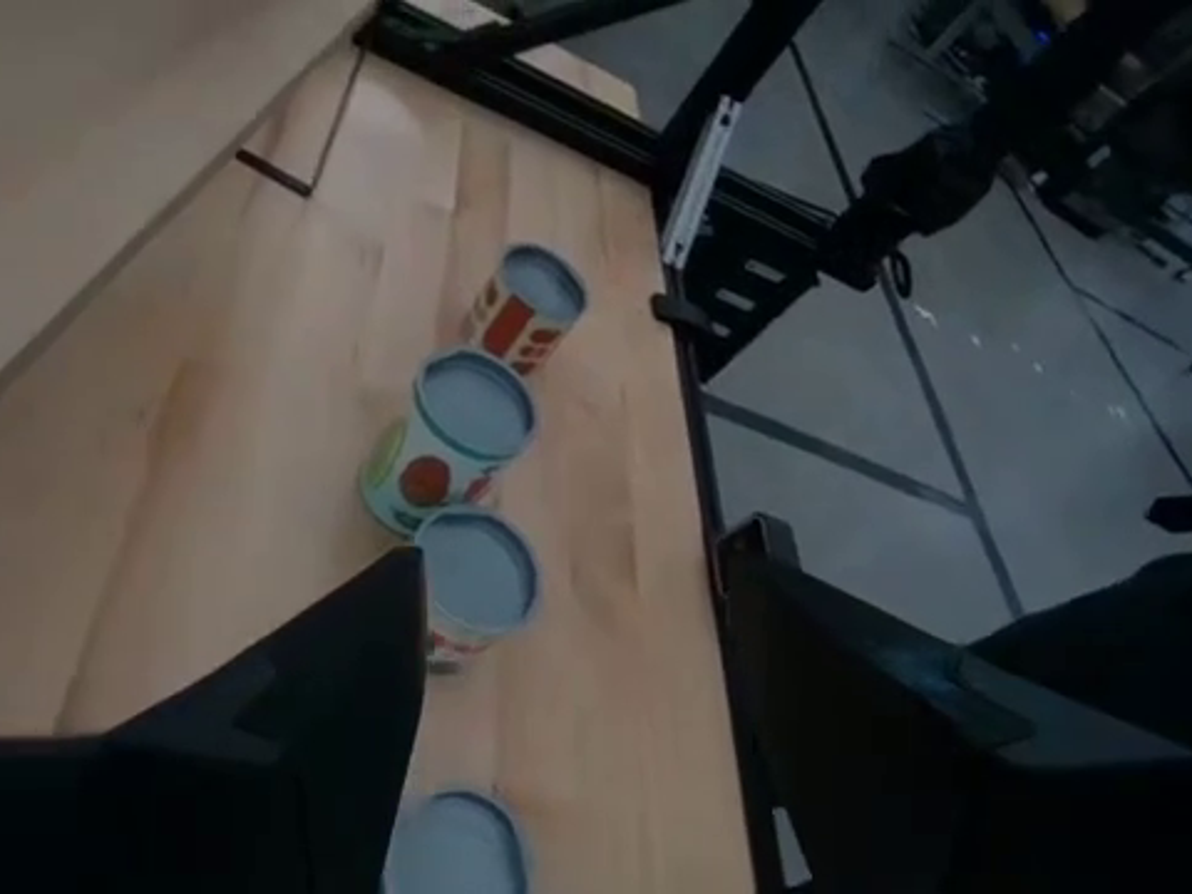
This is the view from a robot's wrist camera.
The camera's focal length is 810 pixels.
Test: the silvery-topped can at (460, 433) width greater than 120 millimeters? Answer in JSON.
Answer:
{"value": false}
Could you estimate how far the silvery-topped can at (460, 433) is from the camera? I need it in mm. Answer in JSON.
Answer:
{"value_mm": 372}
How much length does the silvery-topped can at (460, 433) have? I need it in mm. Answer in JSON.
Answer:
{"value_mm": 101}
